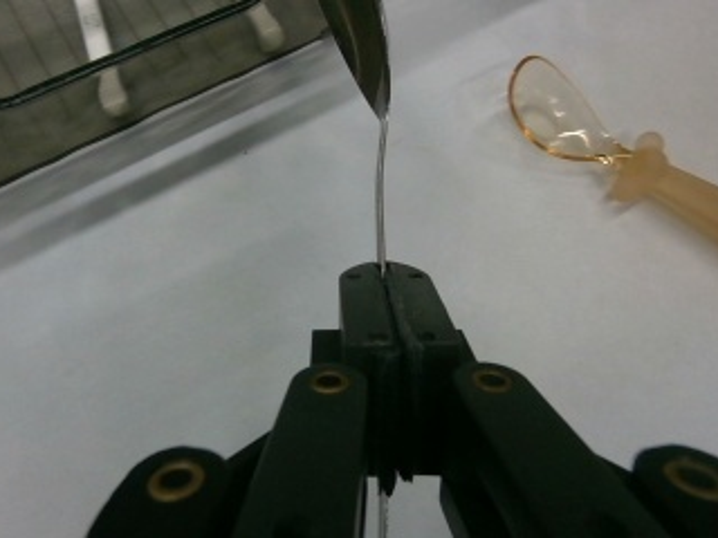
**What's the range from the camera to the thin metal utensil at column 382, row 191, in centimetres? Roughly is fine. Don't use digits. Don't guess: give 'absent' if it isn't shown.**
Sixteen centimetres.

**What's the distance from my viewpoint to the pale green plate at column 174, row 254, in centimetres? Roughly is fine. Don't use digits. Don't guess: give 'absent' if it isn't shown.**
absent

